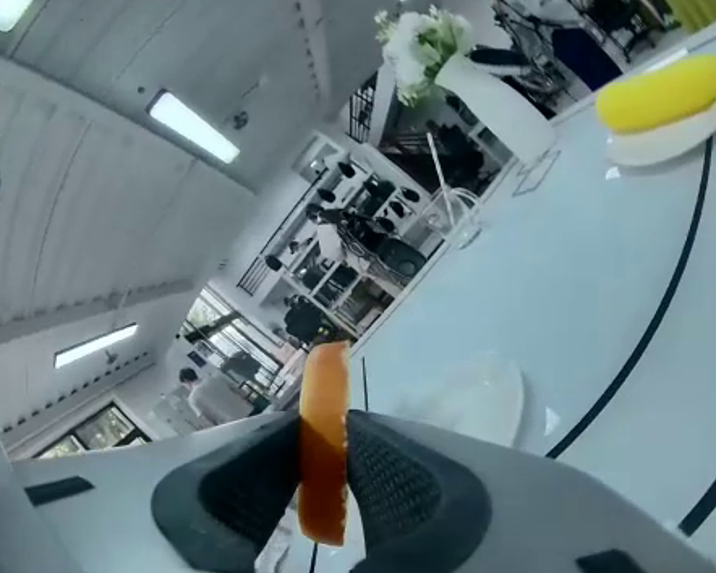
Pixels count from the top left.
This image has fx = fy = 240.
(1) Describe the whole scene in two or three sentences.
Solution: A gripper with dark fingers holds an orange piece of something above a pale, glossy table. On the table are a white vase of flowers, a clear glass with a straw in it, and a yellow object on a white plate. The view is tilted, with a large room behind that has a white ceiling, bright lights, shelves and windows.
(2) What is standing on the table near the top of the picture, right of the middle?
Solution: A white vase with flowers
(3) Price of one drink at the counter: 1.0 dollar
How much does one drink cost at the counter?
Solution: 1.0 dollar
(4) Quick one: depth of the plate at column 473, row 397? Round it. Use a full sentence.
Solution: Relative to the camera, the plate at column 473, row 397 sits at a depth of 0.2 m.
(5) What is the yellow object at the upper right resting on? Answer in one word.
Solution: Plate
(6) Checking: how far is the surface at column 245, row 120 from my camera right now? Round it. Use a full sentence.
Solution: The surface at column 245, row 120 sits 1.9 m from the camera.
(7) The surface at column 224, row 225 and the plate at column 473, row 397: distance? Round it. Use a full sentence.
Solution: The 3D distance between the surface at column 224, row 225 and the plate at column 473, row 397 comes to 4.2 m.
